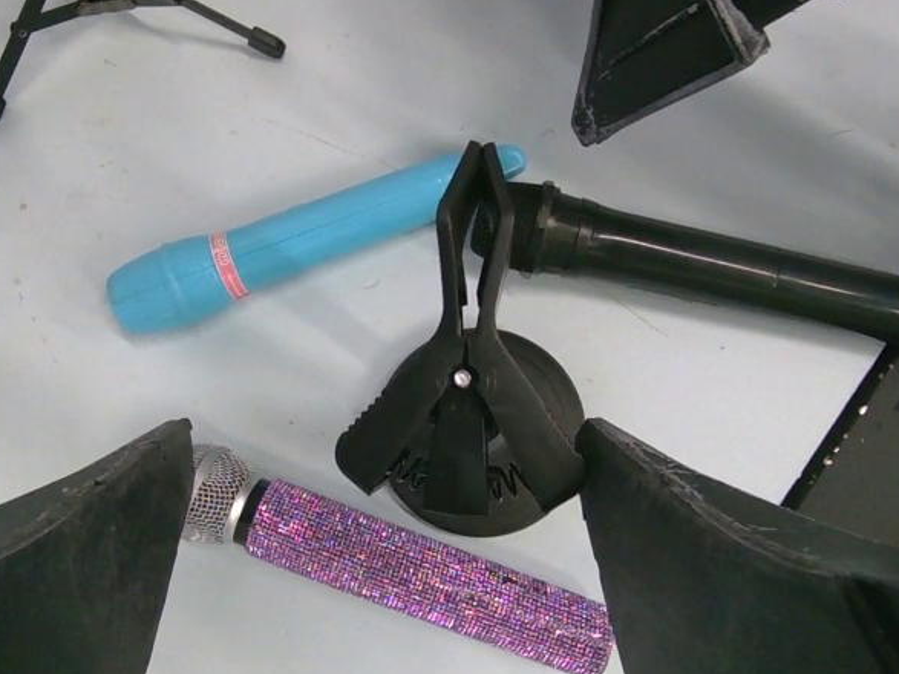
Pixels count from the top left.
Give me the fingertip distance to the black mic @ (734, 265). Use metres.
Approx. 0.249 m.
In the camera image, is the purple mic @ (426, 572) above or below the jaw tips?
Below.
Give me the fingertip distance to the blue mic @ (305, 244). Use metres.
Approx. 0.218 m.
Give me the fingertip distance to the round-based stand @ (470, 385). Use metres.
Approx. 0.023 m.
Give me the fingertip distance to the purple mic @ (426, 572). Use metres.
Approx. 0.194 m.
